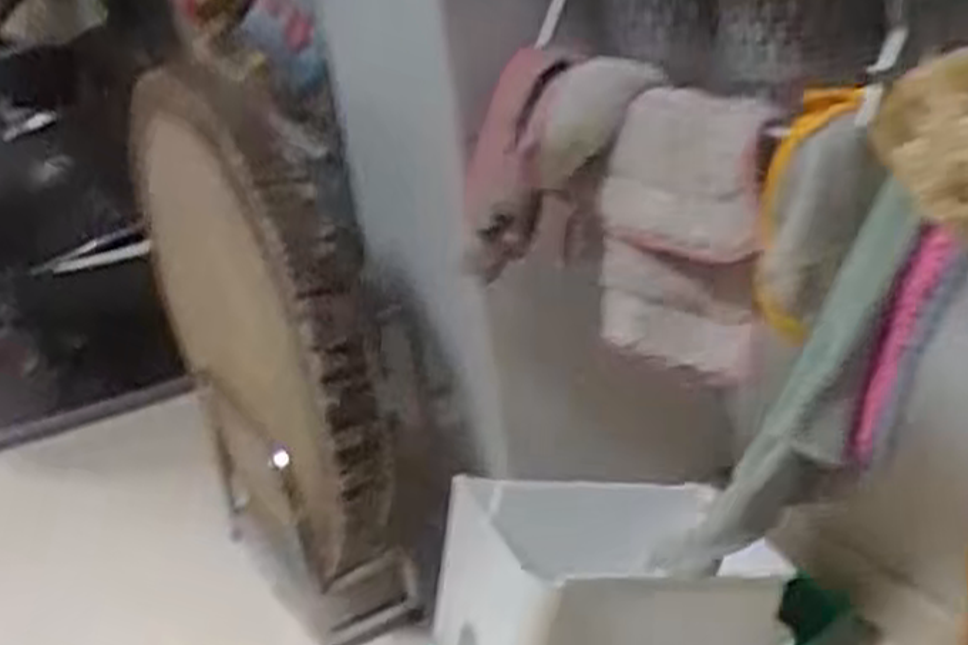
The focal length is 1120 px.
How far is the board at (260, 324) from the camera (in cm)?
79.7
